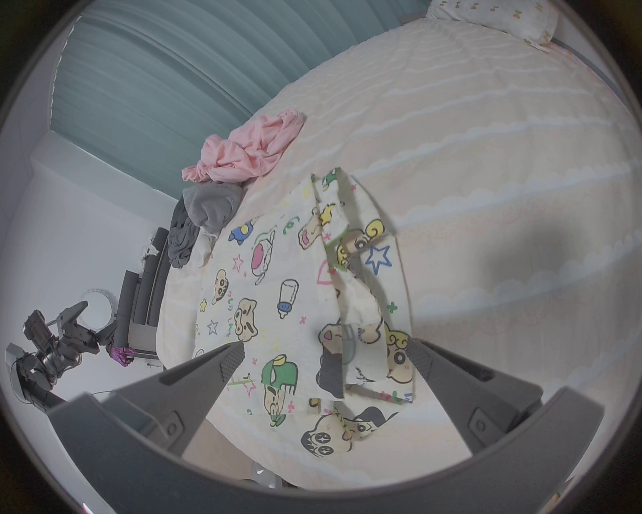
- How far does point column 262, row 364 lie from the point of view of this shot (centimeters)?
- 15.3 centimeters
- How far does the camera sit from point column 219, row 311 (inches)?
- 8.4 inches
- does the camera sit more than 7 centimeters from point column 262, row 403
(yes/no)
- yes
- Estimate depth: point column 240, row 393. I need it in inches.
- 6.4 inches
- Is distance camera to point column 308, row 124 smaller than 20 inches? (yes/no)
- yes
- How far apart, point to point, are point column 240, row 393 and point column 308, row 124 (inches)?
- 19.3 inches
